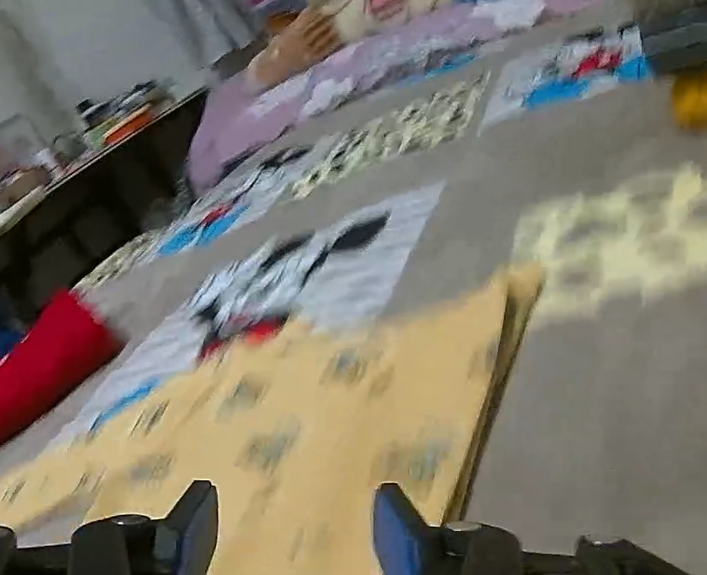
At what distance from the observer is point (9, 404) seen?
0.54m

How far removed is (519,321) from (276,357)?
15.4cm

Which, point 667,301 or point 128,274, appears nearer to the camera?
point 667,301

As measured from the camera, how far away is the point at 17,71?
2032mm

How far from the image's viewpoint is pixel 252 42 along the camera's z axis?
5.866ft

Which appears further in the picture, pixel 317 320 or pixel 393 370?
pixel 317 320

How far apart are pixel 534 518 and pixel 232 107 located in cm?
151.1

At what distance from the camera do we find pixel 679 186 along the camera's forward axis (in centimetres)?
34.1

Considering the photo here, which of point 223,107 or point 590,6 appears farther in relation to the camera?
point 223,107

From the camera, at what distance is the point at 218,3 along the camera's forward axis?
169.7 centimetres

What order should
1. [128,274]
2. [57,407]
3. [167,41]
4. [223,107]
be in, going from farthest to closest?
[167,41] > [223,107] > [128,274] > [57,407]

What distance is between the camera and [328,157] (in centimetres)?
93.1

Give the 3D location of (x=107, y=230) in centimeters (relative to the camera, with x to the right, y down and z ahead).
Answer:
(-89.5, -22.0, 223.8)

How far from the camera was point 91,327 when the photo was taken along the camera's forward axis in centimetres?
58.1

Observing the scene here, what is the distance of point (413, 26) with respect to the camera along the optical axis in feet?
4.11

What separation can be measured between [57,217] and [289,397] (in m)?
1.94

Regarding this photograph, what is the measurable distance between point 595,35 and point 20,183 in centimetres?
170.9

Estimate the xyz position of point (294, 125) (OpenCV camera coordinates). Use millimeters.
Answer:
(-124, -355, 1371)

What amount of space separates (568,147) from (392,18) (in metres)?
0.94

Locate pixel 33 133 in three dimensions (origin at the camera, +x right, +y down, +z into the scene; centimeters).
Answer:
(-111.3, -56.7, 202.9)

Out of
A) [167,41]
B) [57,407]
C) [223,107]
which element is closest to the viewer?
[57,407]

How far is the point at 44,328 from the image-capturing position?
632 mm

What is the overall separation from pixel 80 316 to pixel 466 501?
0.48 metres
